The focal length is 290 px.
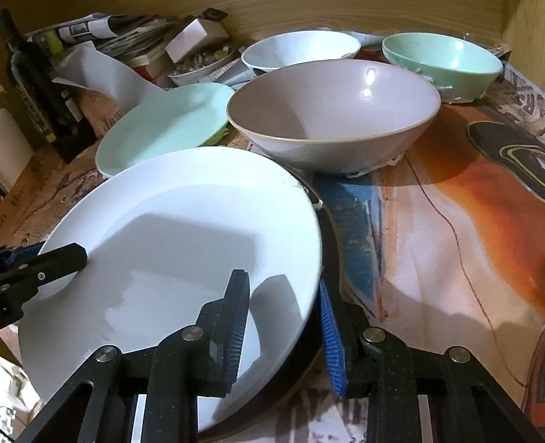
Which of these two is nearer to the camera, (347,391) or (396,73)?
(347,391)

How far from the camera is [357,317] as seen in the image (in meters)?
0.087

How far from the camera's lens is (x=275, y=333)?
10.3cm

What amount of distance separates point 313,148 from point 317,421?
138 mm

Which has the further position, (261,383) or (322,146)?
(322,146)

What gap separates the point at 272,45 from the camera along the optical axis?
1.123 feet

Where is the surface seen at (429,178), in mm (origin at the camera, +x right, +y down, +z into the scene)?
(113, -30, 182)

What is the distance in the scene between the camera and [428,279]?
132mm

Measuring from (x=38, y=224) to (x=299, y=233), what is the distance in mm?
318

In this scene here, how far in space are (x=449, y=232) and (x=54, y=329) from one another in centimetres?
25.1

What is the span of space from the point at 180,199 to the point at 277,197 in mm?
76

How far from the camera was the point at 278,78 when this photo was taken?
0.242 meters

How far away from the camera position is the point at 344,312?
0.289ft

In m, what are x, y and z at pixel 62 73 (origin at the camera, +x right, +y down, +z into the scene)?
(-0.309, -0.212, 0.292)

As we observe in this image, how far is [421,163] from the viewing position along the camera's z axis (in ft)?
0.637

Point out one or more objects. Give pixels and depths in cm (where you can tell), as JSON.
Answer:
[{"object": "white mug", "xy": [0, 154]}, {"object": "dark plate", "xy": [331, 274], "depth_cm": 11.0}]

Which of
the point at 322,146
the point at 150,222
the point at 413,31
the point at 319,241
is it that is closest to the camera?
the point at 319,241

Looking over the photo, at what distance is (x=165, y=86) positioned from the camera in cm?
37.8
